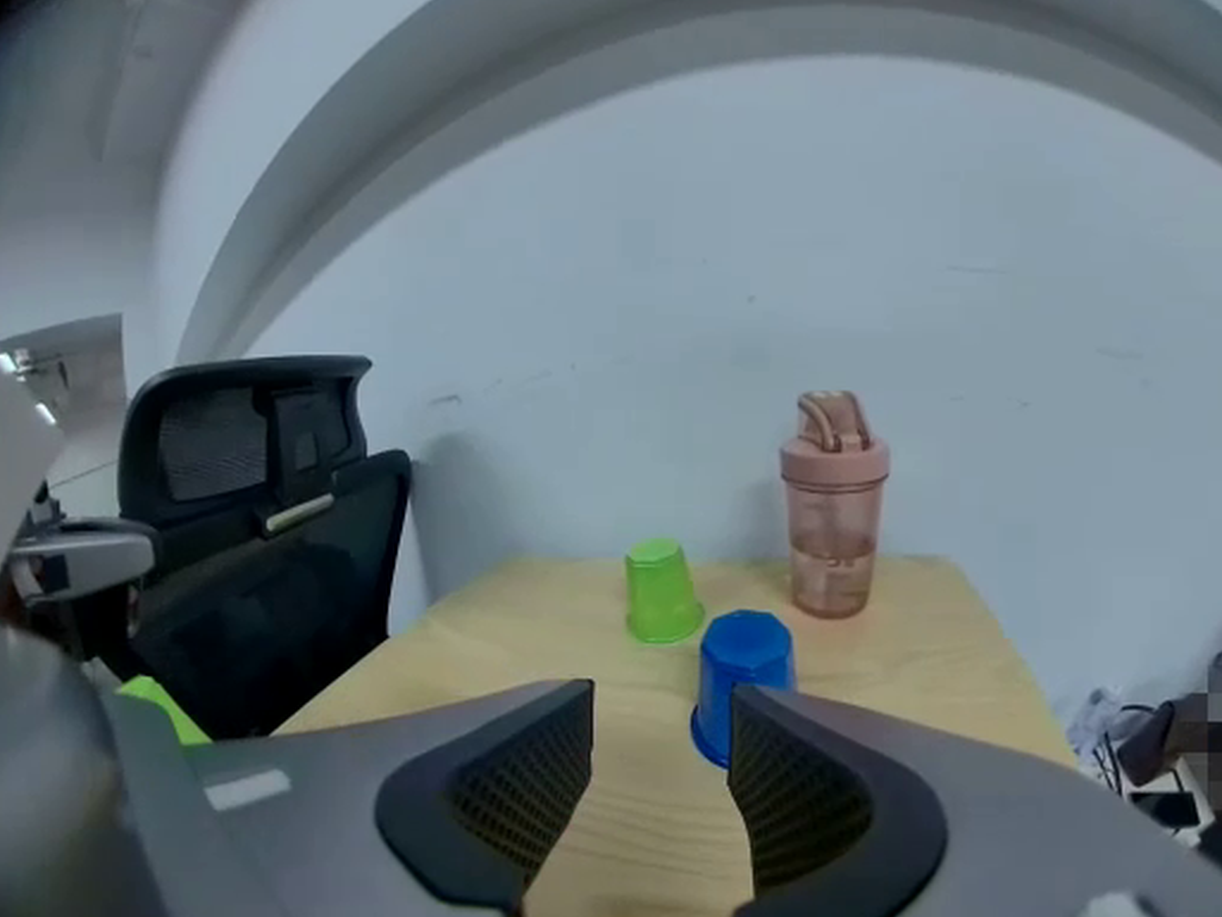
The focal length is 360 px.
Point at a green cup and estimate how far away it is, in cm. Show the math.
Location: (661, 591)
Endpoints: (628, 593), (692, 590)
Apparent size = sqrt((692 - 628)**2 + (593 - 590)**2) = 64 px
Real size ~ 5.4 cm
Distance from the camera = focal length * real size / apparent size = 360 * 5.4 / 64 = 30.4 cm
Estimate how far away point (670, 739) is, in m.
0.209
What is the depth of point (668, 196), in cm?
32.0
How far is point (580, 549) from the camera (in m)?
0.509
